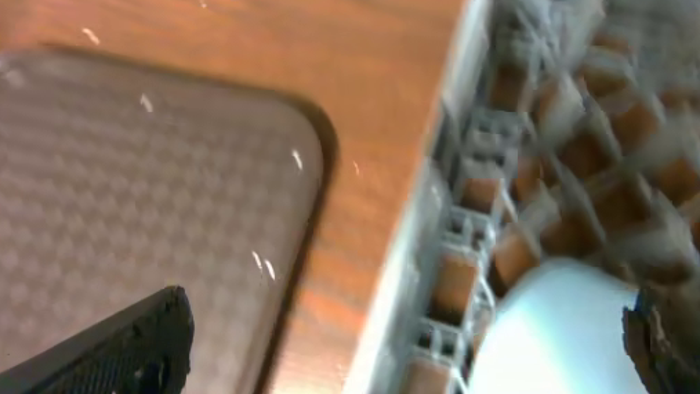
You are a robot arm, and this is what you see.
Q: Tell me how to nudge the arm so it's aiming right at the light-blue cup @ (x=559, y=342). I need it in meters. Round it. Positive means right and down.
A: (+0.06, +0.05)
Q: Robot, how far forward along the approach axis is the light-blue cup @ (x=559, y=342) from your fingertips (meters)? Round it.
A: 0.05
Q: Can you see if the rack @ (x=615, y=120) is left of the fingertips?
A: No.
Q: Approach-axis distance from fingertips to the rack @ (x=615, y=120), please. I need it in meters. Round it.
A: 0.20
